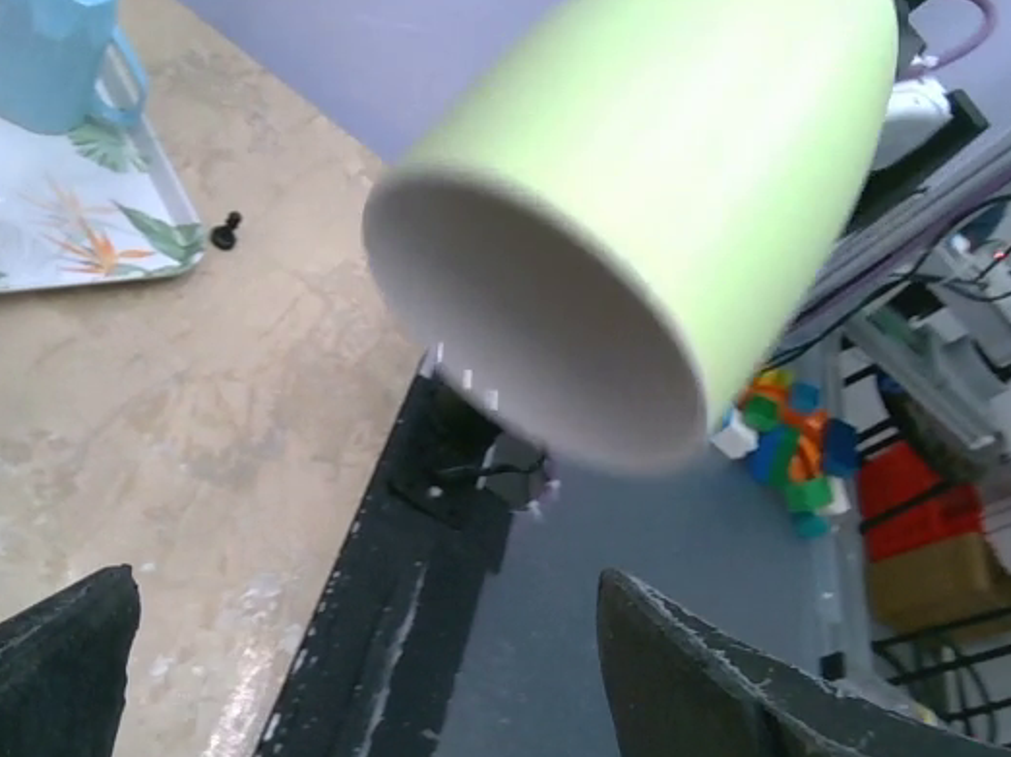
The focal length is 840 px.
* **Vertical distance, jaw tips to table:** 35cm.
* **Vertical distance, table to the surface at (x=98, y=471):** 0cm.
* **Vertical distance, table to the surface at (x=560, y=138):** 42cm.
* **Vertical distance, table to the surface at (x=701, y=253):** 42cm.
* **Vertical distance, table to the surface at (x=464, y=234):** 38cm.
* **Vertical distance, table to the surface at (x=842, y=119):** 44cm.
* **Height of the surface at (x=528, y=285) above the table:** 38cm.
